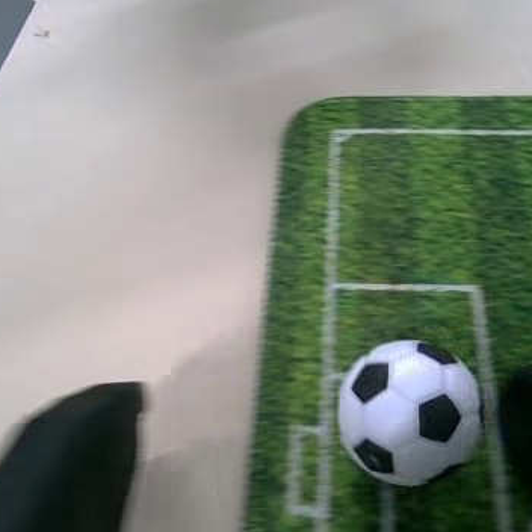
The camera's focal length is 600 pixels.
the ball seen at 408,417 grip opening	2.1 centimeters
